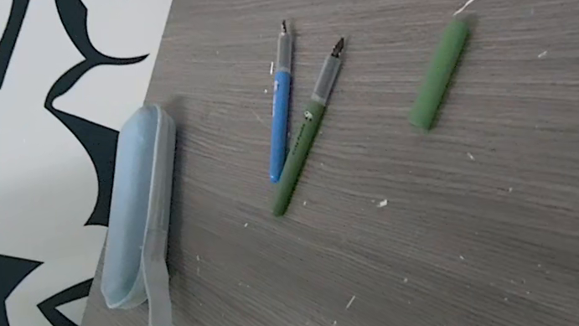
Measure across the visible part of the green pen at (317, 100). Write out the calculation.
True size ≈ 12.1 cm
Edge pixels: (276, 214), (340, 39)
Apparent size = √((340 − 276)² + (214 − 39)²) = 186 px
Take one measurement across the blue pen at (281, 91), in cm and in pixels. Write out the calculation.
True size ≈ 12.2 cm
Edge pixels: (278, 181), (285, 20)
Apparent size = √((285 − 278)² + (181 − 20)²) = 161 px
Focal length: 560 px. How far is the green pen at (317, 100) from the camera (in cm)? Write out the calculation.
Distance = focal length × true size ÷ apparent size = 560 × 12.1 ÷ 186 = 36.4 cm
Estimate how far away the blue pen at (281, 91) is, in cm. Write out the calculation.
Distance = focal length × true size ÷ apparent size = 560 × 12.2 ÷ 161 = 42.4 cm
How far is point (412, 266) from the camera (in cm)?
30.5
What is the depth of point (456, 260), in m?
0.284
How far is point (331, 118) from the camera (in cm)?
38.4
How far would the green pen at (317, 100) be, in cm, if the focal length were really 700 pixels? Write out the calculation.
Distance = focal length × true size ÷ apparent size = 700 × 12.1 ÷ 186 = 45.5 cm
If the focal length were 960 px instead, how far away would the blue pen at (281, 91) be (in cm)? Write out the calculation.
Distance = focal length × true size ÷ apparent size = 960 × 12.2 ÷ 161 = 72.7 cm
